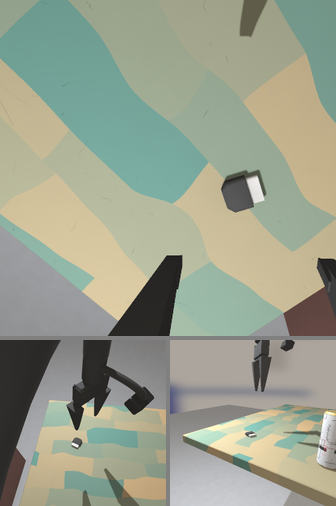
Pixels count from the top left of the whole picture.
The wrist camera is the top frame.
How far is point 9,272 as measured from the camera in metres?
1.485

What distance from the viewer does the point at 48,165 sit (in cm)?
34.6

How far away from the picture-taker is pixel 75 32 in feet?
0.994

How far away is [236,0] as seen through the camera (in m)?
0.279

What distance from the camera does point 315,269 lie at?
0.356 metres

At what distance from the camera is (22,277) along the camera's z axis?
4.882 feet

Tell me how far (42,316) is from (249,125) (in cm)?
152.3

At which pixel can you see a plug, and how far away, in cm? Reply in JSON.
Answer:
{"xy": [242, 193], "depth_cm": 32.3}

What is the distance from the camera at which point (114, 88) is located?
31.5 centimetres

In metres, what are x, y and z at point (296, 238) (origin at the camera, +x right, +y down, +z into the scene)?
(0.132, 0.073, 0.346)

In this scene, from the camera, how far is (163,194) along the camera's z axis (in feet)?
1.128

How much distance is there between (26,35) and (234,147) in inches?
7.69

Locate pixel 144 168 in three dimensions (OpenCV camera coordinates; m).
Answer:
(-0.020, 0.001, 0.337)
